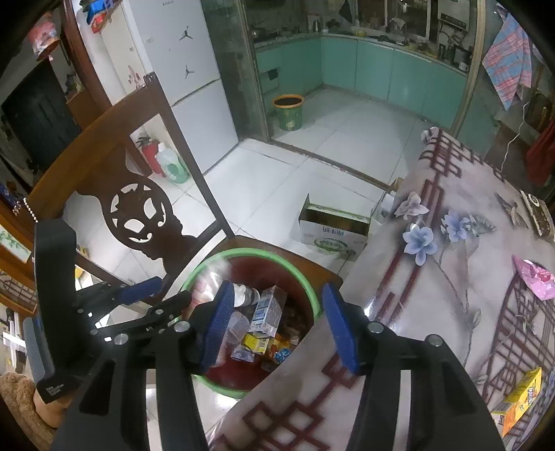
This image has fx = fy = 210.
**Along the viewing direction, how far away is the spot at (266,363) in centimeters?**
41.6

**How far away does the spot at (378,243) sit from the point where this was shot in centimeters?**
28.0

**What's the range from the camera to the spot at (198,271) in centimeters?**
34.8

**Measure how far the spot at (409,261) and the spot at (378,243) are from each other. In centimeters, please.**
5.4

